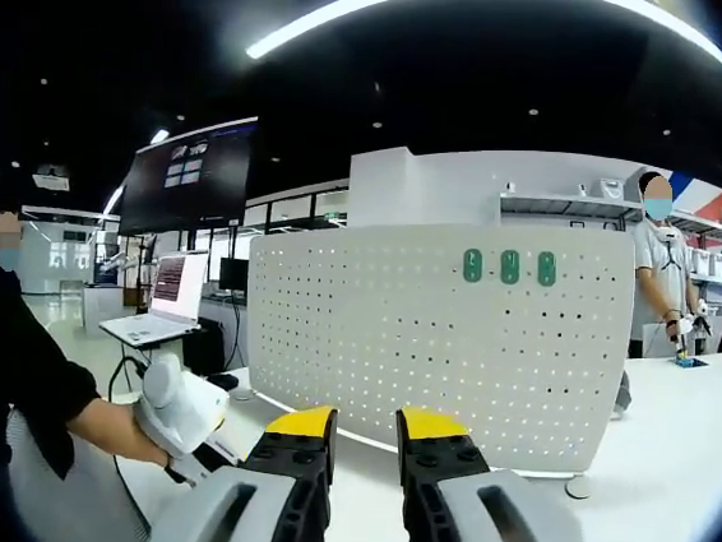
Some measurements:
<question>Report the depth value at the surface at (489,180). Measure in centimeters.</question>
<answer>256.6 centimeters</answer>
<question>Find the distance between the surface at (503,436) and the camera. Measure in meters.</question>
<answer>0.297 meters</answer>
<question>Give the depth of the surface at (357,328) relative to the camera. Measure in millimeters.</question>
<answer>426 millimeters</answer>
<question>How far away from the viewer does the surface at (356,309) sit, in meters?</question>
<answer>0.429 meters</answer>
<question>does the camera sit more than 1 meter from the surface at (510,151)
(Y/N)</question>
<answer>Y</answer>
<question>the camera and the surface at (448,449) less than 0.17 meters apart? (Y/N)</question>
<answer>Y</answer>
